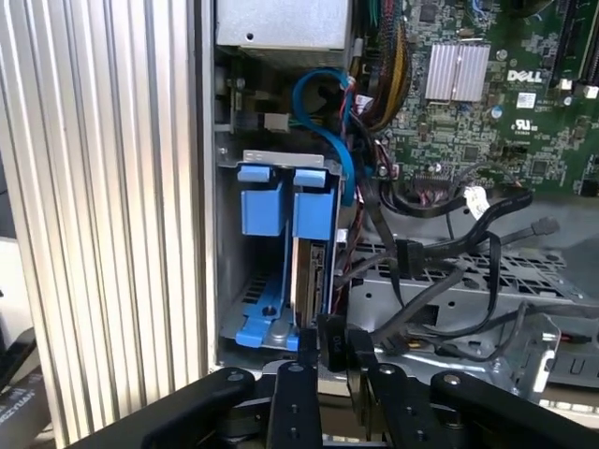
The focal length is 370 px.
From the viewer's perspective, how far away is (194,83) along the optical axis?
0.348 m

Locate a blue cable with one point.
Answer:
(343,154)

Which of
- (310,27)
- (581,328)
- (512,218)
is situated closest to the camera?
(310,27)

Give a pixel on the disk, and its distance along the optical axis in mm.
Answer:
(304, 271), 223 mm

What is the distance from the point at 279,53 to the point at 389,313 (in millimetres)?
195

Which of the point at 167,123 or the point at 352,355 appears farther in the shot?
the point at 167,123

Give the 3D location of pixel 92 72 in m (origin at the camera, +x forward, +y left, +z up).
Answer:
(0.354, 0.201, 0.151)

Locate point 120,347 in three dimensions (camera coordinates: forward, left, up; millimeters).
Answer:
(445, 218, -144)

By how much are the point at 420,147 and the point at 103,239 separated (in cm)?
34.3

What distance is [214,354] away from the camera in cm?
22.8

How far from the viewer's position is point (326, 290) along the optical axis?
226 millimetres

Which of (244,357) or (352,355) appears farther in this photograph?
(244,357)

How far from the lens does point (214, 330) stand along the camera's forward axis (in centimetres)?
22.6

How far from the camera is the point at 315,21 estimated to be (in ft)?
0.556

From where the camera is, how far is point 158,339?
1.427 ft

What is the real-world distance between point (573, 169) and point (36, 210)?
0.536m

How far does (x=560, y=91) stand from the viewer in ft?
0.950

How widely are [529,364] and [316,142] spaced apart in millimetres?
196

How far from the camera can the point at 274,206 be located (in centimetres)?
20.8
